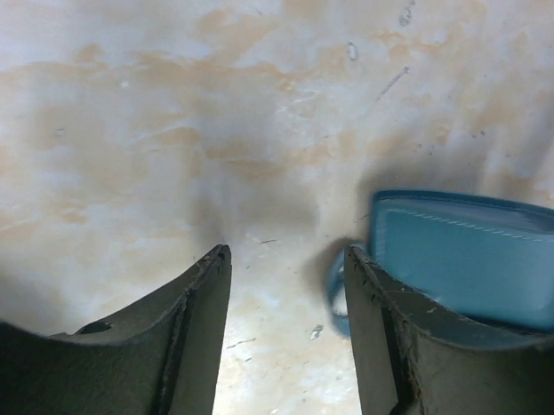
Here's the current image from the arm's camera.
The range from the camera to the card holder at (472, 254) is 6 in.
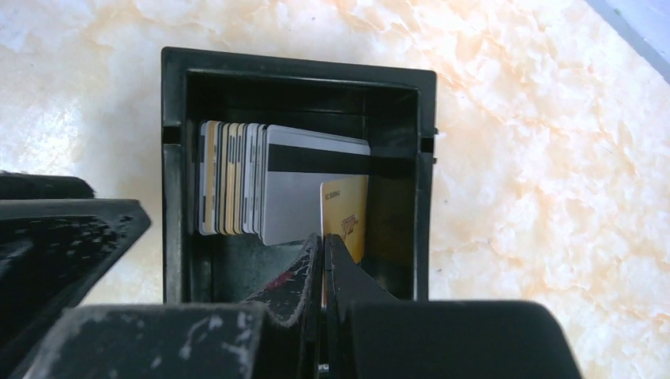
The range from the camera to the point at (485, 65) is 10 in.
